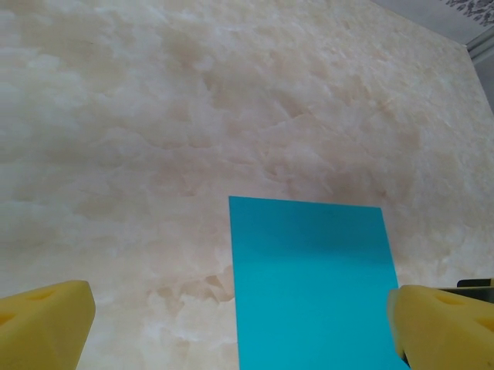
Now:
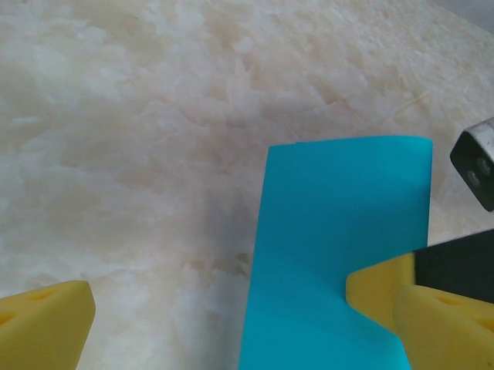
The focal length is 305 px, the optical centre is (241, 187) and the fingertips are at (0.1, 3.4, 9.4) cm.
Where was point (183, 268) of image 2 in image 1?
[149, 297]
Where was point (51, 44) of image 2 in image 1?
out of view
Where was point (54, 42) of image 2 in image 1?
[3, 72]
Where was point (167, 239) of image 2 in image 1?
[131, 268]
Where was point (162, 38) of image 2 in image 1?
[119, 62]
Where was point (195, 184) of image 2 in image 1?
[159, 209]
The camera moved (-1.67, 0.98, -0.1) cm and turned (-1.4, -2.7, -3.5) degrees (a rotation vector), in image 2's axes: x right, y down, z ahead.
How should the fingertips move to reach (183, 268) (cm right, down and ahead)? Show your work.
Same point in image 1: (149, 297)
Lens distortion: small
Without the rotation = (149, 297) rotated by (1.4, 2.7, 3.5) degrees = (159, 282)
Shift in x = 159 - 183 = -24 px
Pixels from centre = 159 - 241 = -82 px
Depth = (focal length · move right - pixels from centre · move ahead) / shift = (305 · (-1.67) - (-82) · (-0.1)) / (-24) = (-509.35 - 8.2) / (-24) = -517.55 / (-24) = 21.6 cm
Right of the camera = (x - centre x) · depth / focal length = (183 - 241) · 21.6 / 305 = -4.1 cm
Down from the camera = (y - centre y) · depth / focal length = (268 - 187) · 21.6 / 305 = 5.7 cm
From the fingertips = (right, down, depth) - fingertips = (-4.1, 5.7, 21.6) - (0.1, 3.4, 9.4) = (-4.2, 2.3, 12.2) cm
Between the fingers? no
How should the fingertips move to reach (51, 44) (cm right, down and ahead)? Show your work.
Same point in image 1: out of view, so can't triangulate
Depth by eye ≈ 21.5 cm
Right of the camera ≈ -13.7 cm
Down from the camera ≈ -10.3 cm
From the fingertips = (right, down, depth) - fingertips = (-13.7, -10.3, 21.5) - (0.1, 3.4, 9.4) = (-13.8, -13.7, 12.1) cm
Between the fingers? no
